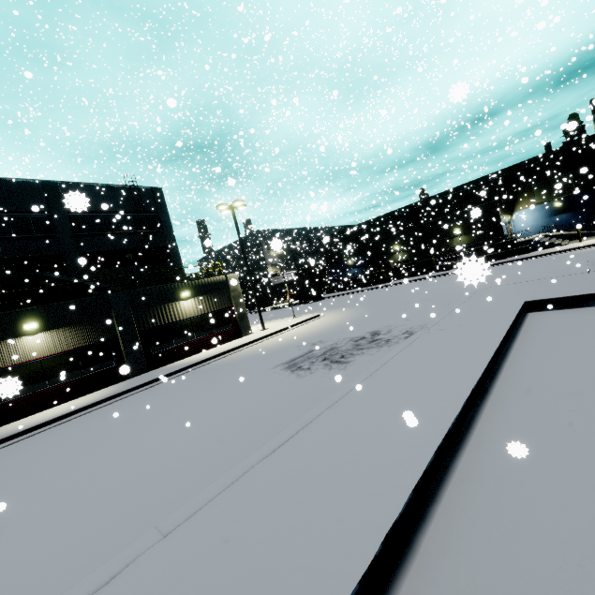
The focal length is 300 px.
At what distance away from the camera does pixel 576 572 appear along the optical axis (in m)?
2.77

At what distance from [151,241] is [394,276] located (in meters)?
29.8

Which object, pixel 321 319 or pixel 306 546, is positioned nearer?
pixel 306 546

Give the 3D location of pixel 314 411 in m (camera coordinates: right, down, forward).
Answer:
(0.36, 2.45, 6.40)

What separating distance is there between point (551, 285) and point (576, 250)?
1747 cm

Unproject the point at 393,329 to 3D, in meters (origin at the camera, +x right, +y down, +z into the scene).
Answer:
(4.34, 1.46, 13.60)

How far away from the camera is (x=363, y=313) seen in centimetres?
2074

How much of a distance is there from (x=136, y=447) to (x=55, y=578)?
3.83 meters

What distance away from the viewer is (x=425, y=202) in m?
45.5

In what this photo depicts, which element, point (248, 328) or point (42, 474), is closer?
point (42, 474)

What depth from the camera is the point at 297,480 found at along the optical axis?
14.2 ft

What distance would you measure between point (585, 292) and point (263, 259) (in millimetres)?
50978

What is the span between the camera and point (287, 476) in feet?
14.7

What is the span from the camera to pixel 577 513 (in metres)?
3.30

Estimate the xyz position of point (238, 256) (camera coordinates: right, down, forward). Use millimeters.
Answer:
(-12449, -8657, 63317)

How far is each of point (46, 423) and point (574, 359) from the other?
57.3 ft

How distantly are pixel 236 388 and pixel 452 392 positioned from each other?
7.23 metres

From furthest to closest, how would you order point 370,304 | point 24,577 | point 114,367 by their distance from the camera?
point 370,304 → point 114,367 → point 24,577

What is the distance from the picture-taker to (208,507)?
4.24 metres

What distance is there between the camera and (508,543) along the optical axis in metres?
3.17

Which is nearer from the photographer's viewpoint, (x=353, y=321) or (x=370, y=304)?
(x=353, y=321)

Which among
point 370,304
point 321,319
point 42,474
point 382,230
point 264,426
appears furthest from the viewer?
point 382,230

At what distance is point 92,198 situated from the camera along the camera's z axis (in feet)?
80.1
